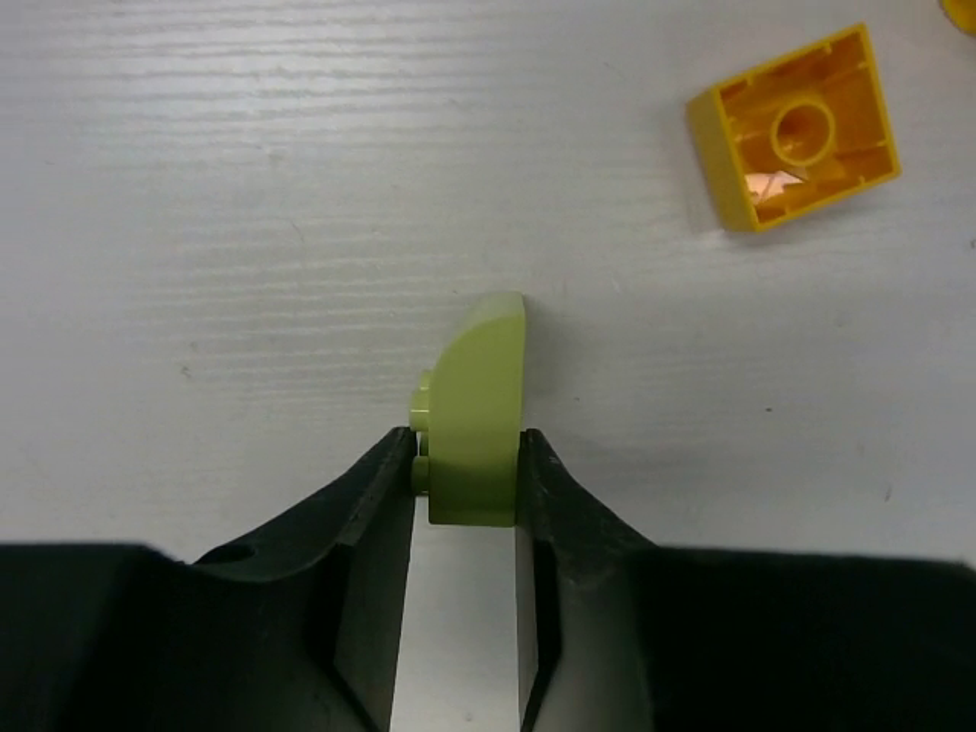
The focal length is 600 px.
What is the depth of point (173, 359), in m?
0.160
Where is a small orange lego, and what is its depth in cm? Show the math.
Location: (790, 136)
Endpoints: (769, 62), (826, 204)
Size in the image = √((826 − 769)² + (204 − 62)²) = 153 px
Actual size ≈ 3.2 cm
Distance from the camera = focal length × actual size ÷ size in the image = 600 × 3.2 ÷ 153 = 12.5 cm
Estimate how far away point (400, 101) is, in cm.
14.2
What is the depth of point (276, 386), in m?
0.161
